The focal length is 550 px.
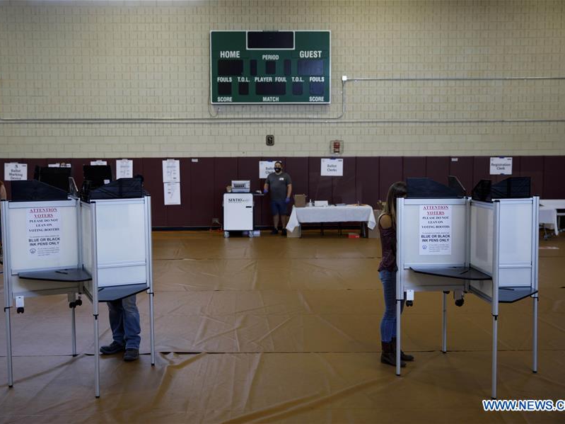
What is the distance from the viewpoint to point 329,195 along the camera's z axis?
1451 centimetres

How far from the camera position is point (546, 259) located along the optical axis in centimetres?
992

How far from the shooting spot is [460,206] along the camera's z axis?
14.3 feet

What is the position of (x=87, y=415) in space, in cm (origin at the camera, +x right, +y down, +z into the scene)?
(-132, 138, 367)

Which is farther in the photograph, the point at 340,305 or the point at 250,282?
the point at 250,282

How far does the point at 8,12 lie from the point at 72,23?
1.62m

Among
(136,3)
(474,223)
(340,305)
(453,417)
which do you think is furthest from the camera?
(136,3)

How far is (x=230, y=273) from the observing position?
8647 mm

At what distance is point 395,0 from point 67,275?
12249 millimetres

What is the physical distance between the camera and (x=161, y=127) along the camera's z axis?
14.1 metres

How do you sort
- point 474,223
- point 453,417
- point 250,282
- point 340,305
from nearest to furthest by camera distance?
point 453,417 → point 474,223 → point 340,305 → point 250,282

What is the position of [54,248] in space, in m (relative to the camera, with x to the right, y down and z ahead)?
(-1.88, 0.30, 4.46)

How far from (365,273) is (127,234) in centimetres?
501

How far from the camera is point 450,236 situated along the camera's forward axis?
438 cm

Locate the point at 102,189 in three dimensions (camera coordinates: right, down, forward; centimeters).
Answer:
(-138, -17, 419)

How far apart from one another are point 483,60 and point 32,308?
1232 centimetres

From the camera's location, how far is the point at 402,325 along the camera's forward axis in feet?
18.7

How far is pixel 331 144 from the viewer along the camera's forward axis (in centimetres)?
1433

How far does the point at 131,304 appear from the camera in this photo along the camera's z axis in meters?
4.84

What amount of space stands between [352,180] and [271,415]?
36.6 feet

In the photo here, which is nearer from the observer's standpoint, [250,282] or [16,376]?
[16,376]

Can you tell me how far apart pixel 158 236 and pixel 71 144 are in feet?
10.9

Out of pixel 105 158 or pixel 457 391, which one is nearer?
pixel 457 391
